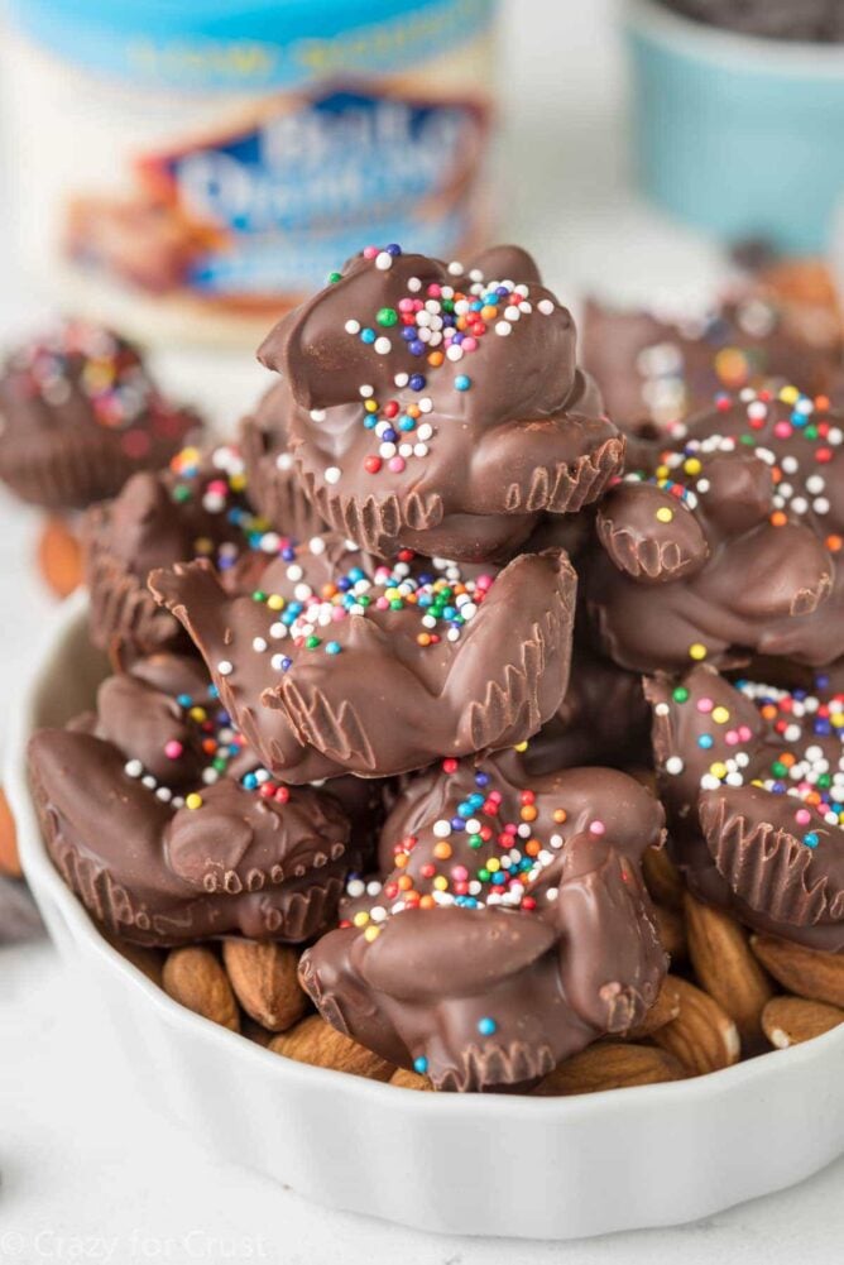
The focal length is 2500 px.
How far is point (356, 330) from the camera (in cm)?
30.4
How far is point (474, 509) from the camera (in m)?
0.30
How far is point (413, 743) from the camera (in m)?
0.30
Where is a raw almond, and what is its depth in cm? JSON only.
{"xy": [612, 1069], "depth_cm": 31.2}
